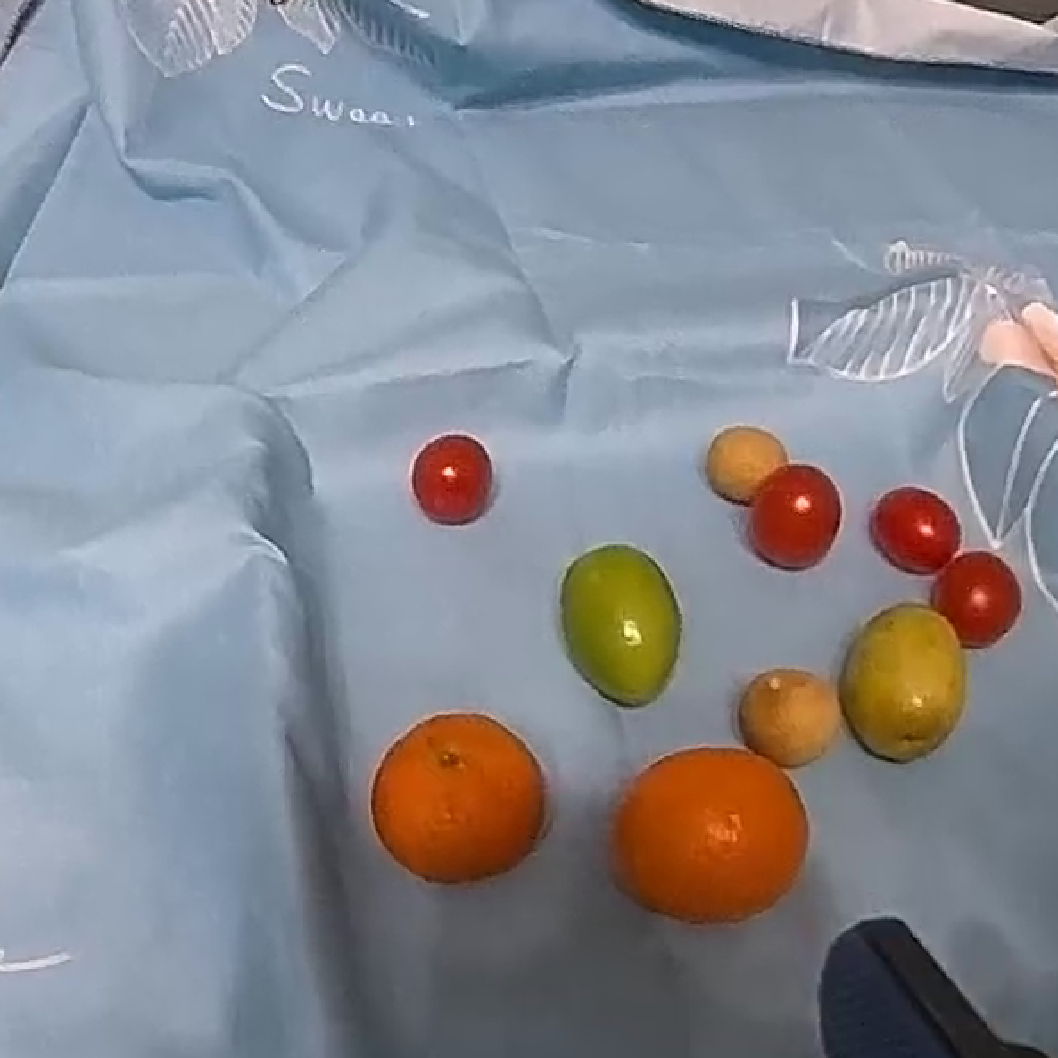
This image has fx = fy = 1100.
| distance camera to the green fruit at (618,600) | 29.4 cm |
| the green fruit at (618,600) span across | 3.2 cm |
